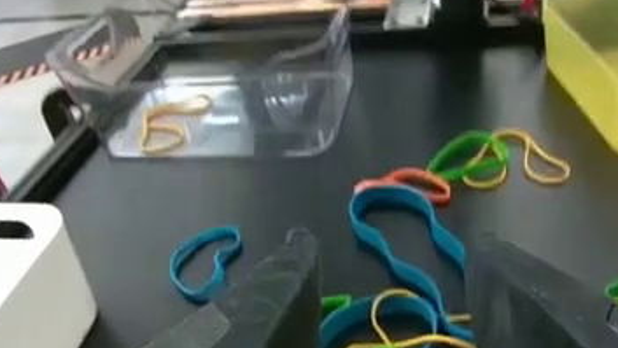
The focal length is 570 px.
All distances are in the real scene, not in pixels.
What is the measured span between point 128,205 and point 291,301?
44.1cm

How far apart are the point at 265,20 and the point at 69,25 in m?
3.011

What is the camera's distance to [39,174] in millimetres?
526

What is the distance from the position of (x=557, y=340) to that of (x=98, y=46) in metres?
0.577

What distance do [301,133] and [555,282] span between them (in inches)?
16.42

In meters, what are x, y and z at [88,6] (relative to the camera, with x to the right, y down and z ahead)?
(-1.360, -1.043, 3.553)

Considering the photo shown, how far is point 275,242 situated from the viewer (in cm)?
42.3

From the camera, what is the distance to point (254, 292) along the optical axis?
78 millimetres

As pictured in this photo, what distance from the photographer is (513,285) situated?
0.264ft

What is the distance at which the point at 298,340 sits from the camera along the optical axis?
0.083 metres

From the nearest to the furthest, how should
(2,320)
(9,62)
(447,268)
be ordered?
(2,320)
(447,268)
(9,62)

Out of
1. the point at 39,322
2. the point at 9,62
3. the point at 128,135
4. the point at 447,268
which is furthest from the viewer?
the point at 9,62

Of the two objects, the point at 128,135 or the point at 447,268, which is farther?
the point at 128,135

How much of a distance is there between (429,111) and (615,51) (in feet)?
0.662

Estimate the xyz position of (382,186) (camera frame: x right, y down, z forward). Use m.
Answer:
(0.056, 0.009, 0.429)

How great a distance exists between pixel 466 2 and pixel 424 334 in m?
0.399

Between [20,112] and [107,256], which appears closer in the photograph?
[107,256]

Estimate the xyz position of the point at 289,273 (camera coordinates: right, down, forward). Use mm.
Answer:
(-3, 15, 85)

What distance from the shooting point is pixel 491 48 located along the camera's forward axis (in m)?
0.595

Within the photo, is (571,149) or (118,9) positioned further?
(118,9)

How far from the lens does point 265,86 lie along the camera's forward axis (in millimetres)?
465

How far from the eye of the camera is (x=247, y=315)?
0.235 feet

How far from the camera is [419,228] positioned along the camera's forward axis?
0.408m
